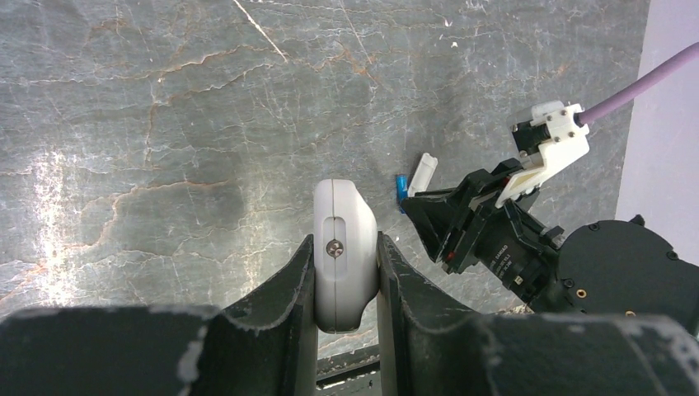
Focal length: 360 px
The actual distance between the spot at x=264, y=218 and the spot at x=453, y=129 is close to 24.9 cm.
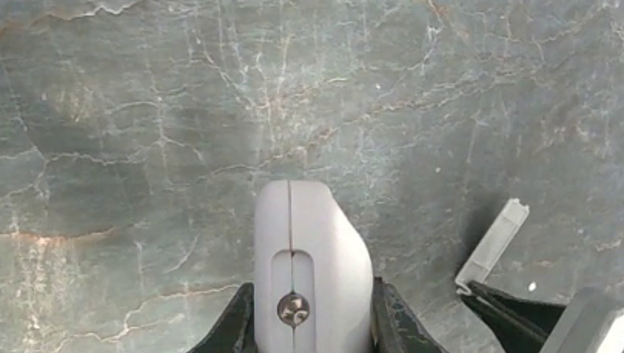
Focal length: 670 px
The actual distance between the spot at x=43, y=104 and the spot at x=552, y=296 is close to 35.0 cm.
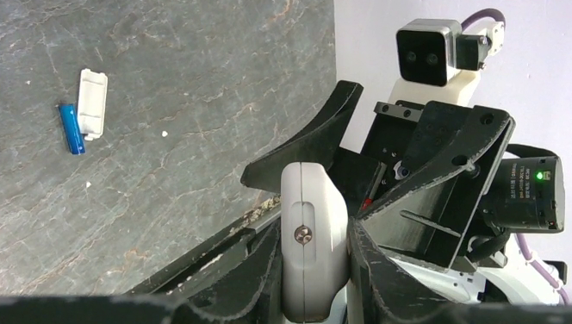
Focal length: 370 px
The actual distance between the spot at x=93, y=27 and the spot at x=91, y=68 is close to 3.6 cm.
